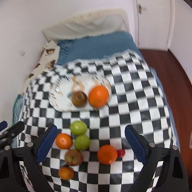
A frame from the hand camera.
[request] Give me the range from the camera to pixel (21,57). [m] Format: JSON
[reply] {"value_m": 0.86}
[request] Now determine: pixel (77,82) or the small red fruit at (121,152), which is farther from the camera? Format: JSON
[reply] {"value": "pixel (77,82)"}
[request] Please determine how far apart the small red fruit at (121,152) and pixel (101,124) are. [m] Format: JSON
[reply] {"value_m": 0.12}
[request] distance camera pixel (71,110)
[m] Format: JSON
[reply] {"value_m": 0.34}
[request] How far from the camera would you say pixel (118,94) is? [m] Format: JSON
[reply] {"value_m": 0.35}
